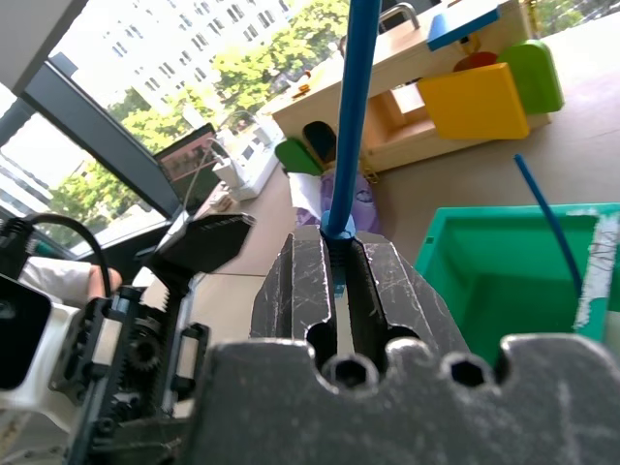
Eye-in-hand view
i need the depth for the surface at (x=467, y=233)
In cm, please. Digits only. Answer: 29.7
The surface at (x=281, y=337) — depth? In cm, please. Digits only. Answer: 6.2
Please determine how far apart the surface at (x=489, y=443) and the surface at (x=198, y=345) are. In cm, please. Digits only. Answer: 17.7
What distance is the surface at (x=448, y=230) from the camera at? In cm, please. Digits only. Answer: 30.0
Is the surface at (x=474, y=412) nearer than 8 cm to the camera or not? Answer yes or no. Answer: yes
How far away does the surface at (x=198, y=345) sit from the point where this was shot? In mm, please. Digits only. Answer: 199
